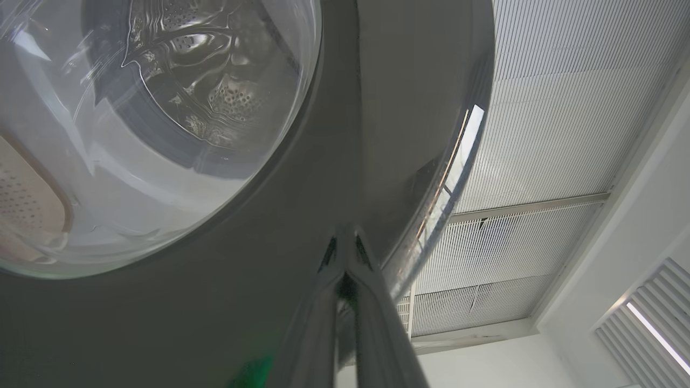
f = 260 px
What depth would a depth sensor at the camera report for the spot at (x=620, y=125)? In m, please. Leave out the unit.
1.42
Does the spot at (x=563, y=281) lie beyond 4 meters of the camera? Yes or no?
No.
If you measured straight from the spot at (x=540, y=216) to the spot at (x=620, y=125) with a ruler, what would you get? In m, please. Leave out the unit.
0.68
